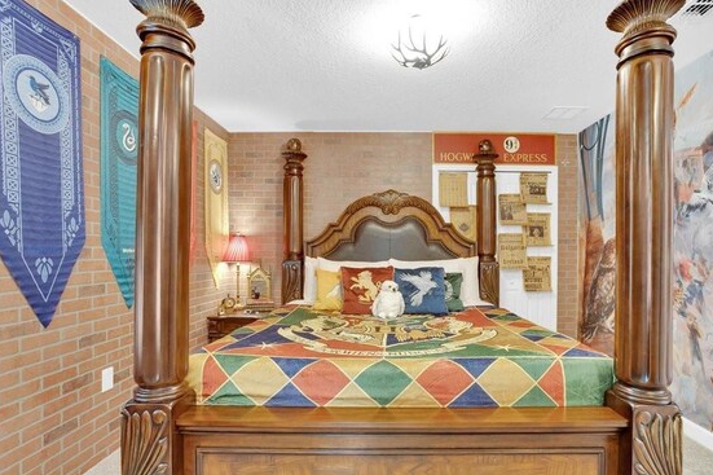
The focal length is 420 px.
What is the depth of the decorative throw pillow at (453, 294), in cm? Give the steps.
Edge pixels: (452, 272), (455, 311)
True span: about 33.2 cm
Span in the image = sqrt((455 - 452)^2 + (311 - 272)^2) = 39 px
Distance = focal length * true span / span in the image = 420 * 33.2 / 39 = 357.5 cm
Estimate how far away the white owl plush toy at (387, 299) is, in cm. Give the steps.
Edge pixels: (387, 280), (387, 319)
True span: about 29.0 cm
Span in the image = 319 - 280 = 39 px
Distance = focal length * true span / span in the image = 420 * 29.0 / 39 = 312.3 cm
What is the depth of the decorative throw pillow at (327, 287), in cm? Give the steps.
Edge pixels: (327, 269), (327, 310)
True span: about 33.4 cm
Span in the image = 310 - 269 = 41 px
Distance = focal length * true span / span in the image = 420 * 33.4 / 41 = 342.1 cm
